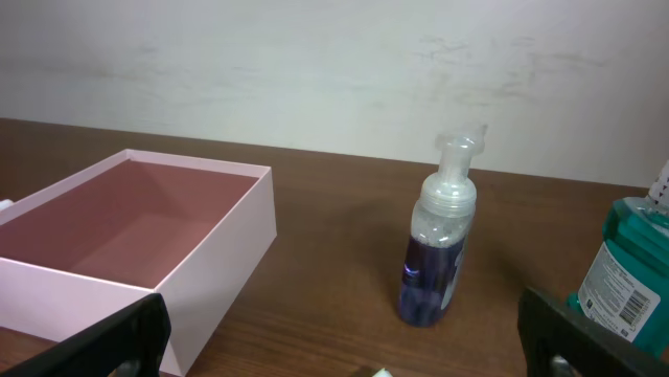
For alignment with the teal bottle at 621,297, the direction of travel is right.
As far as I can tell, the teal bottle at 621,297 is 23.1 cm from the camera.
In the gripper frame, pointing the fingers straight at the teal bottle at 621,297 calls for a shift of 19.9 cm right and 9.4 cm down.
